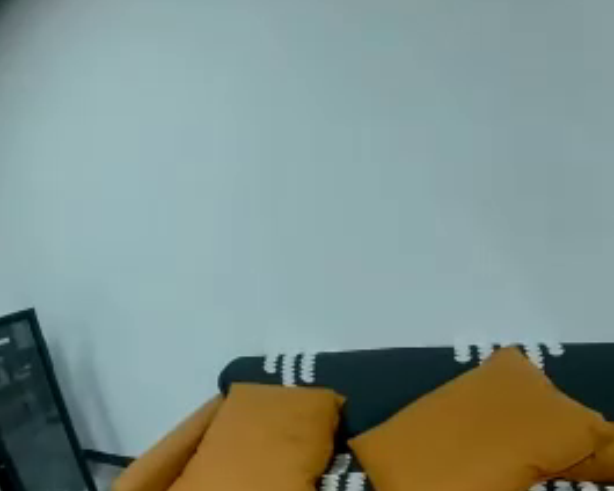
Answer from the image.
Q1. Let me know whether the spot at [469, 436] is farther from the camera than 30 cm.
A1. Yes

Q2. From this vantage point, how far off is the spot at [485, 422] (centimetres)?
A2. 74.5 cm

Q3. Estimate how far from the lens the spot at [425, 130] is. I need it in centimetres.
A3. 107.9 cm

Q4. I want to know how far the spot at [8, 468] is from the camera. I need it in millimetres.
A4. 947 mm

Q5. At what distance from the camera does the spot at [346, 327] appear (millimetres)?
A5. 1152 mm

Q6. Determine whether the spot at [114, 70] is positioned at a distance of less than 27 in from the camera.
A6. No

